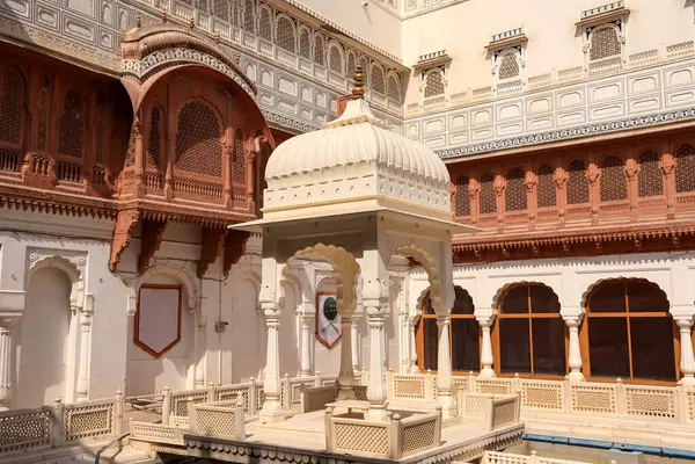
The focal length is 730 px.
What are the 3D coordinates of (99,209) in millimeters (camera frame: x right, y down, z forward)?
(-4735, -430, 13977)

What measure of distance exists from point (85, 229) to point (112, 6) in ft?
15.6

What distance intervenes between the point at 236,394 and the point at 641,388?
314 inches

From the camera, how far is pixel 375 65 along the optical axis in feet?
75.7

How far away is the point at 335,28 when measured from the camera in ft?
68.2

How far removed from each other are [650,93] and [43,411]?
16385 millimetres

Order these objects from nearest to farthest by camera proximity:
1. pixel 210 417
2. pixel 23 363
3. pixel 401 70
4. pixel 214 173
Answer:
pixel 210 417
pixel 23 363
pixel 214 173
pixel 401 70

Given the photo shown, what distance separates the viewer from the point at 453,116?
23.0m

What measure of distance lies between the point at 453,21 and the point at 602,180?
771 centimetres

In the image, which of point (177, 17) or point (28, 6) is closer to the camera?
point (28, 6)

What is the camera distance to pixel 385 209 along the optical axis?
33.9 ft

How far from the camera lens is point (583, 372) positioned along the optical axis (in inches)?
762

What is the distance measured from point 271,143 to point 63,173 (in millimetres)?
4801

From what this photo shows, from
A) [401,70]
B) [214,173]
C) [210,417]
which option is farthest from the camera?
[401,70]

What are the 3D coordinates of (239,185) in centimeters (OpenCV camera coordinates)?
(-242, -105, 1636)

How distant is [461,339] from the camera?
880 inches

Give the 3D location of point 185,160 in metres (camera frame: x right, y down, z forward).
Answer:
(-3.37, -1.48, 15.27)

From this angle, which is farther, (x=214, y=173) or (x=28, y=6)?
(x=214, y=173)

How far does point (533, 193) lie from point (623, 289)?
3.52 m

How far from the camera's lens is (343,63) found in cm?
2158

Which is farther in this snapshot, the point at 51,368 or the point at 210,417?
the point at 51,368

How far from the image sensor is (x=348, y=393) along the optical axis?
1284 centimetres

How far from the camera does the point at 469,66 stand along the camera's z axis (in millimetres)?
23062
